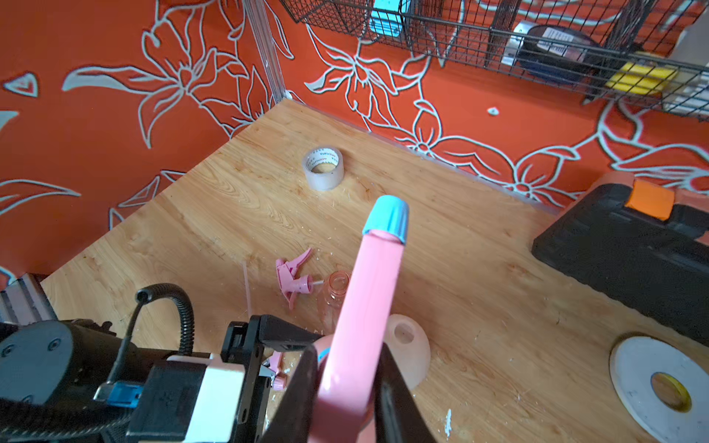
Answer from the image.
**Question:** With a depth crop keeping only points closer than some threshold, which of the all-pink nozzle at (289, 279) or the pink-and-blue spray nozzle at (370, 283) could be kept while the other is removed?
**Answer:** The pink-and-blue spray nozzle.

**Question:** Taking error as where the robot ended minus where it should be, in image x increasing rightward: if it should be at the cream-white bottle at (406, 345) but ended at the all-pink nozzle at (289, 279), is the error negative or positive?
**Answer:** Negative.

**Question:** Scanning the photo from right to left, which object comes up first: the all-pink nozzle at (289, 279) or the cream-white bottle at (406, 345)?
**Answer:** The cream-white bottle.

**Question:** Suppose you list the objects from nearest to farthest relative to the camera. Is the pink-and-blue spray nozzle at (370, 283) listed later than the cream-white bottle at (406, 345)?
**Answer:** No.

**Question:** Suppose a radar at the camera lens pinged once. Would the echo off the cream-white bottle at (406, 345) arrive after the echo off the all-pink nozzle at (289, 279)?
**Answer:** No.

